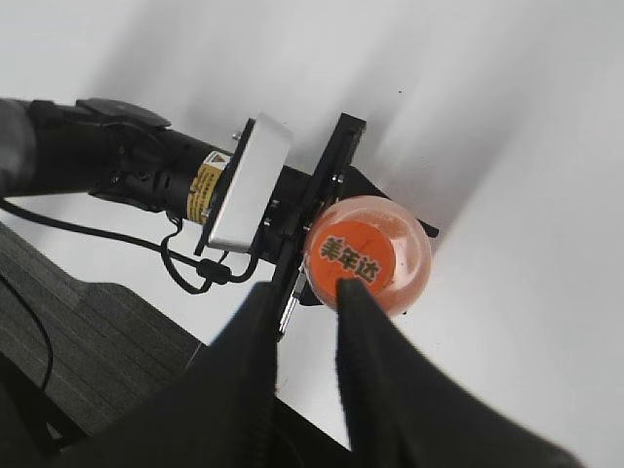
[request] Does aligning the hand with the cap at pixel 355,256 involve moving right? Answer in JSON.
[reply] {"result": true}
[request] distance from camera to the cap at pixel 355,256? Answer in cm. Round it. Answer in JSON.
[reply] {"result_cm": 17}
